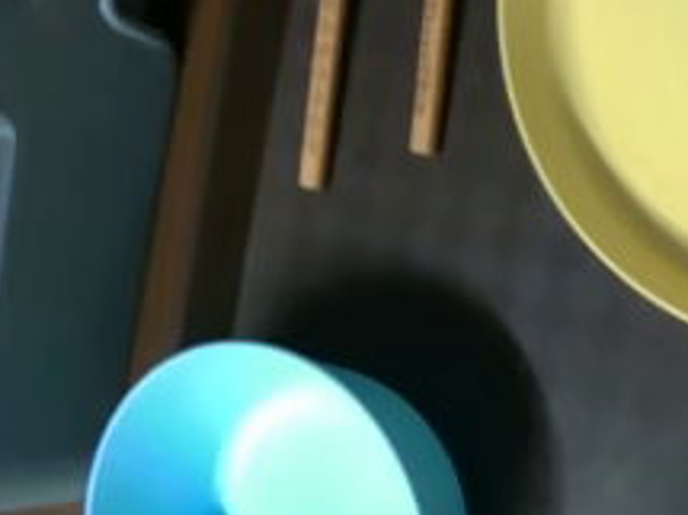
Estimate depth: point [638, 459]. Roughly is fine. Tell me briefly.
I'd estimate 276 millimetres.
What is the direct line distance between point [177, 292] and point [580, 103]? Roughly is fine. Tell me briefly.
Best guess: 159 millimetres.
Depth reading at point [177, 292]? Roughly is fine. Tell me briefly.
The camera is 372 millimetres from point [177, 292].
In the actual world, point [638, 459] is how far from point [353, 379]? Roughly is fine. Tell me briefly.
The distance is about 84 millimetres.
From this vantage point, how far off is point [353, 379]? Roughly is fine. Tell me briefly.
Close to 300 millimetres.
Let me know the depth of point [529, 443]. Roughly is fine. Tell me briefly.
About 295 millimetres.
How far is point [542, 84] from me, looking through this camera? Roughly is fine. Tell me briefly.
Maybe 283 millimetres.
